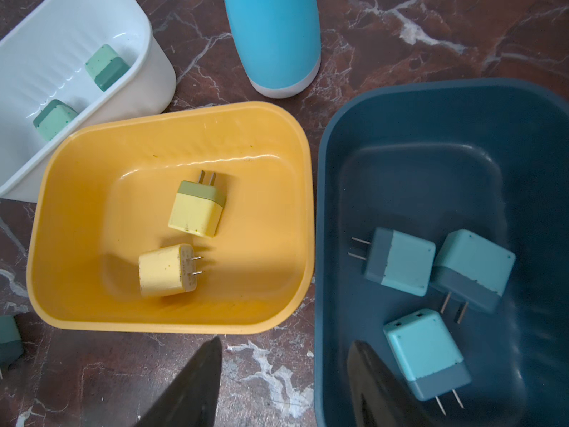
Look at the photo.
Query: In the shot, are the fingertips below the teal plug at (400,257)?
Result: Yes.
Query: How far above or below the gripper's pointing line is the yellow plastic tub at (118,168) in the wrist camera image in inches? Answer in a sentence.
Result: The TCP, moving up or down in the tool frame to center on the yellow plastic tub, needs to go 0.4 inches up.
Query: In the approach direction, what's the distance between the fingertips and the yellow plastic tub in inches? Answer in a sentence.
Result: For the fingertips to be even with the yellow plastic tub, the arm must advance 7.7 inches.
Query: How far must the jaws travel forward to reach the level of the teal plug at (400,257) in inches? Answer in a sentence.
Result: Depth-wise, along the approach, the teal plug at (400,257) lies in front of the fingers by 3.6 inches.
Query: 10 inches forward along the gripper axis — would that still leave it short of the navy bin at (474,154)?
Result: no
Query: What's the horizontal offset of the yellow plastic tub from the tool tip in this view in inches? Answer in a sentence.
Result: The lateral shift required before the jaws line up with the yellow plastic tub is 7.3 inches left.
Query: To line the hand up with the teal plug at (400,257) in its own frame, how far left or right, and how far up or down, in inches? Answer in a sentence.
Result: The sideways and vertical offset from the gripper's axis to the teal plug at (400,257) is 3.5 inches right and 0.9 inches down.
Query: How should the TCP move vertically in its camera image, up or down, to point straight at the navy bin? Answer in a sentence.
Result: In the wrist camera frame, the gripper points at the navy bin by going up.
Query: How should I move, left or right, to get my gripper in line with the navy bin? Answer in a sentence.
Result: From the hand's current position, the navy bin is to the right.
